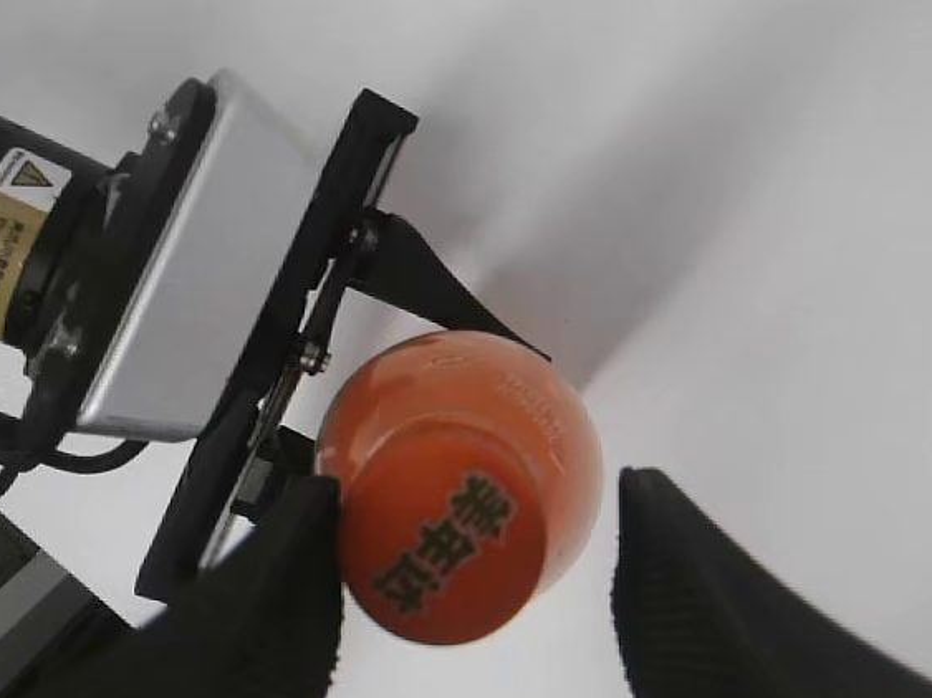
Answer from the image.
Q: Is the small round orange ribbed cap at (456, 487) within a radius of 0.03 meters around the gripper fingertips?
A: yes
